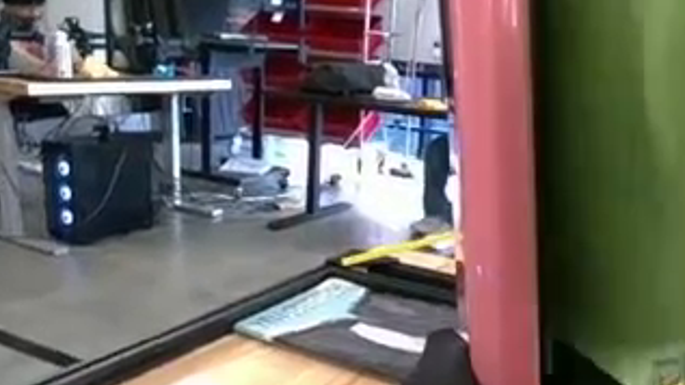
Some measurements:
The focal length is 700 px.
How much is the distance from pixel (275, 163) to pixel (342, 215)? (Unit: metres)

0.76 meters

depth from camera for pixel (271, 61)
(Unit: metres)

4.92 meters

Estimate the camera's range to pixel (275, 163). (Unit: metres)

5.06 meters

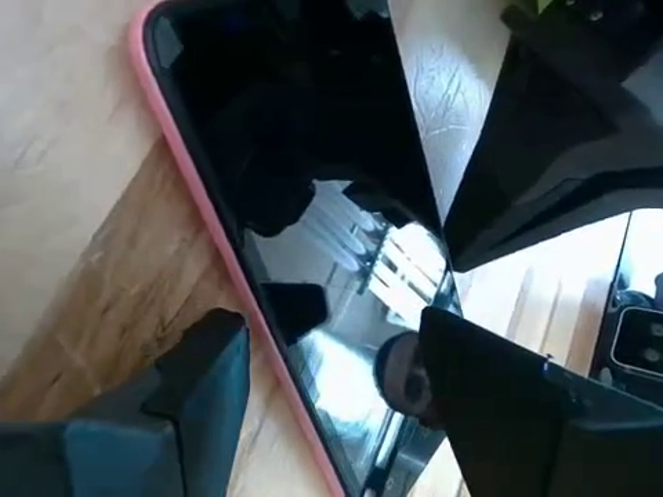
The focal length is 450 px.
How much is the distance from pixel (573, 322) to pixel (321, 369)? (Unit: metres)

0.20 meters

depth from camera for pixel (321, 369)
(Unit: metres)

0.12 meters

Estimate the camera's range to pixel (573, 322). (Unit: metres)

0.26 meters

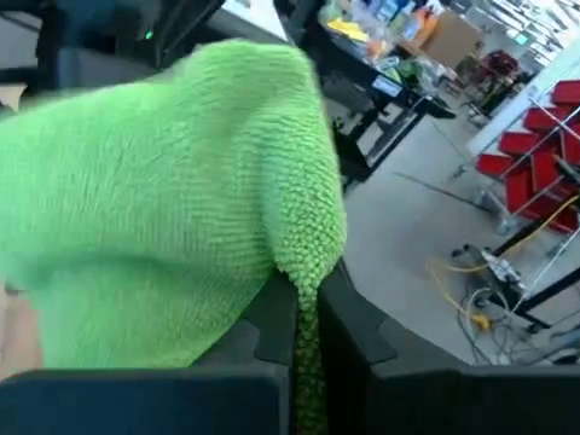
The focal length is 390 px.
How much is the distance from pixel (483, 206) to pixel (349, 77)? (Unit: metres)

2.38 meters

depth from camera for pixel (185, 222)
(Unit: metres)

0.10 meters

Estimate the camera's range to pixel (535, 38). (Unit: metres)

3.67 meters

